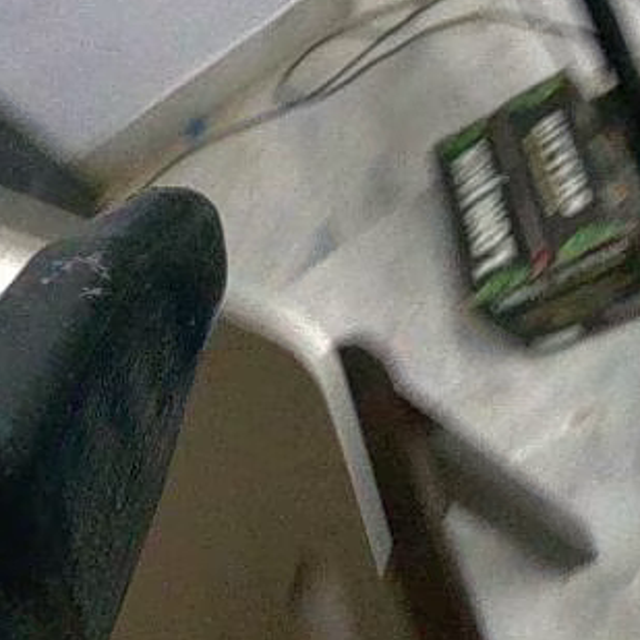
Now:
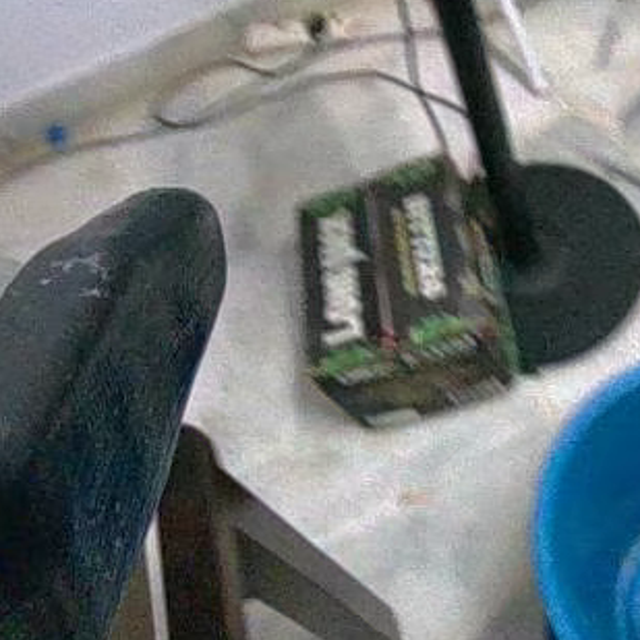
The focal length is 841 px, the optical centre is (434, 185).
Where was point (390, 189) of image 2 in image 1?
[521, 116]
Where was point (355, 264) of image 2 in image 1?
[496, 192]
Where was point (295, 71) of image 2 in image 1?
[408, 27]
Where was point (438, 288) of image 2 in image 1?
[580, 206]
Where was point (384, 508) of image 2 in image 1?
[561, 425]
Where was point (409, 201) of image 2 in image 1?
[538, 127]
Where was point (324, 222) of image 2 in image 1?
[460, 159]
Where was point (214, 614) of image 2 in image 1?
[411, 498]
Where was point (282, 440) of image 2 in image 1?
[452, 375]
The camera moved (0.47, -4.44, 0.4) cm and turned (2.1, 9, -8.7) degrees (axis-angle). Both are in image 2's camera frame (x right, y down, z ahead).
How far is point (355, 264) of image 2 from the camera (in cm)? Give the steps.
Match in image 1: (496, 192)
Lens distortion: small
With the camera's turn undone = (496, 192) rotated by (-2.1, -9, 8.7) degrees = (360, 222)
Shift in y = 222 - 264 = -42 px
Pixels from centre = 222 - 185 = 37 px
Depth = (focal length · move down - pixels from centre · move ahead) / shift = (841 · (-4.44) - 37 · 0.4) / (-42) = (-3734.04 - 14.8) / (-42) = -3748.84 / (-42) = 89.3 cm
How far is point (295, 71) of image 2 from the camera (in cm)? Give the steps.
Match in image 1: (408, 27)
Lens distortion: small
With the camera's turn undone = (408, 27) rotated by (-2.1, -9, 8.7) degrees = (297, 44)
Shift in y = 44 - 71 = -27 px
Pixels from centre = 44 - 185 = -141 px
Depth = (focal length · move down - pixels from centre · move ahead) / shift = (841 · (-4.44) - (-141) · 0.4) / (-27) = (-3734.04 - (-56.4)) / (-27) = -3677.64 / (-27) = 136.2 cm
